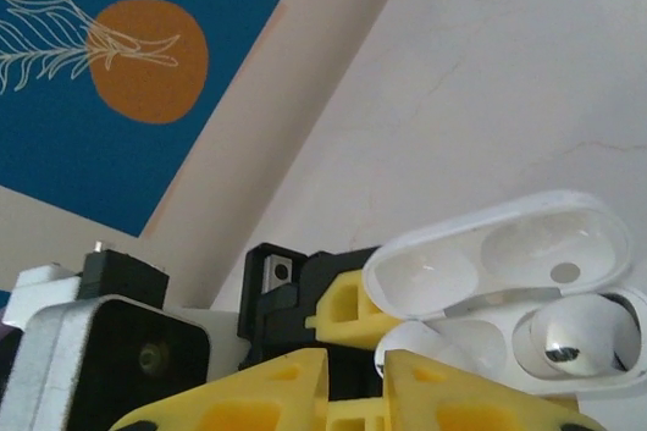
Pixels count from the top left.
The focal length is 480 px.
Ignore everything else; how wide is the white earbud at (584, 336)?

15 millimeters.

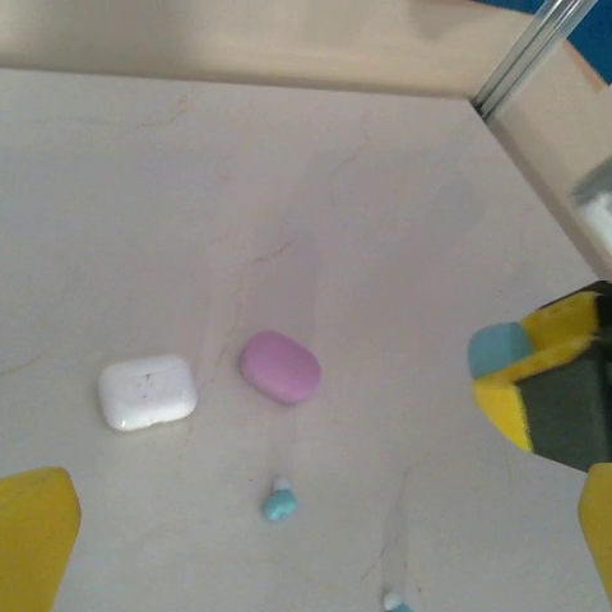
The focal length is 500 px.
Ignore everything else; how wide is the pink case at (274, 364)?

59 millimeters.

